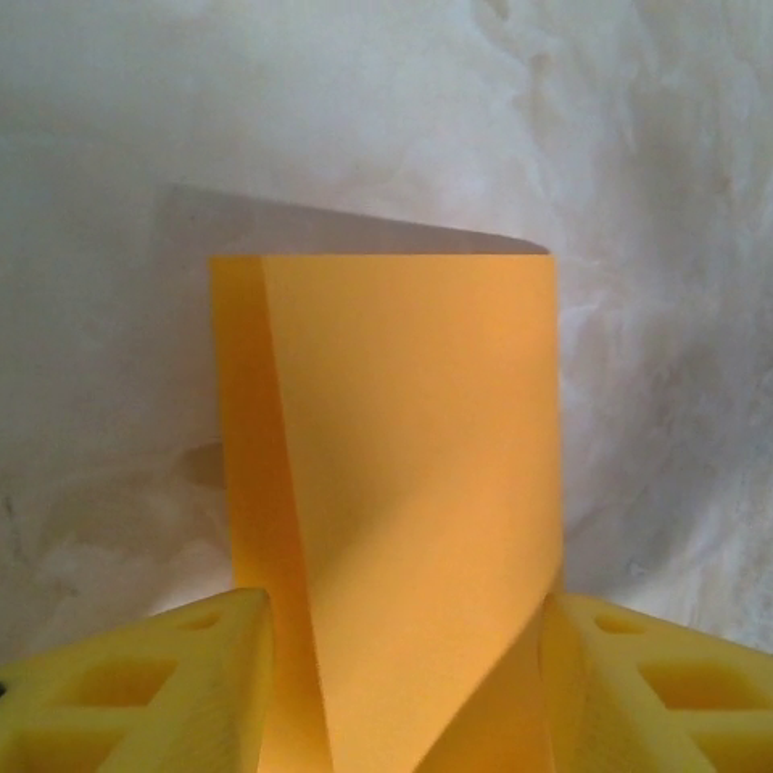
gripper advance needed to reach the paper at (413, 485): 24 mm
